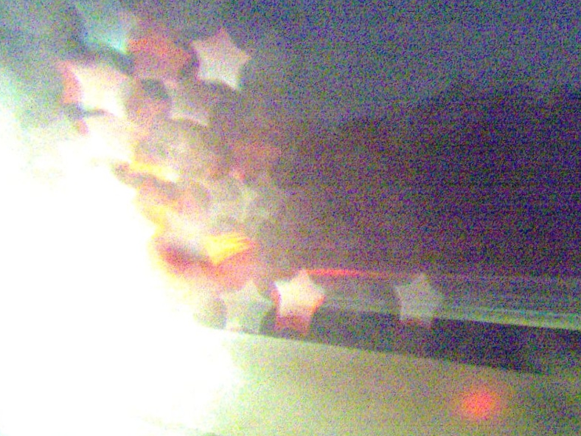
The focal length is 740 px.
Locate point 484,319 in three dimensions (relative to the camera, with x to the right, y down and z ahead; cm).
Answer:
(156, 81, 581)

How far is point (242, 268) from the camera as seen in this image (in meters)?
59.2

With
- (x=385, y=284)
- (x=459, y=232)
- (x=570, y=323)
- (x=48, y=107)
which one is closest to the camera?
(x=48, y=107)

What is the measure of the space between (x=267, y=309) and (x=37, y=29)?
6.74 metres

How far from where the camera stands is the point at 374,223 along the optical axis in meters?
54.5

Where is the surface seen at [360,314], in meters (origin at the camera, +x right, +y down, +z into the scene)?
(0.67, 0.89, 7.00)

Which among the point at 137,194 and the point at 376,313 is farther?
the point at 376,313

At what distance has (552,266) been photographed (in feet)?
120

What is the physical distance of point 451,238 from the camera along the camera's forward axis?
45254mm

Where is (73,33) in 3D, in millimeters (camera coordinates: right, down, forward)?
(-425, -362, 1615)

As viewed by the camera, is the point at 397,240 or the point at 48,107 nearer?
the point at 48,107

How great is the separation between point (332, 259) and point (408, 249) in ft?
21.1

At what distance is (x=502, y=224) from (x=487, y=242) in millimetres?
2234

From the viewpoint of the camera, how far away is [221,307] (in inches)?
350

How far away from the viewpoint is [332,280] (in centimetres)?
4567

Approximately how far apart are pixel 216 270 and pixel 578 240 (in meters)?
27.2

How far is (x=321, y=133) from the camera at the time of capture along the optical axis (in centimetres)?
283

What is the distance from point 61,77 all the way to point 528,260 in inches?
1541

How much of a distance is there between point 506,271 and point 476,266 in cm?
216

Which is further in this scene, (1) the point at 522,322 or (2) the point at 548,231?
(2) the point at 548,231

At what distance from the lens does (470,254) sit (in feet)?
140

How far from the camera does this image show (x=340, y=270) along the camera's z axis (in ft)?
163

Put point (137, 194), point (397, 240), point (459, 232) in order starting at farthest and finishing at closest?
point (397, 240), point (459, 232), point (137, 194)
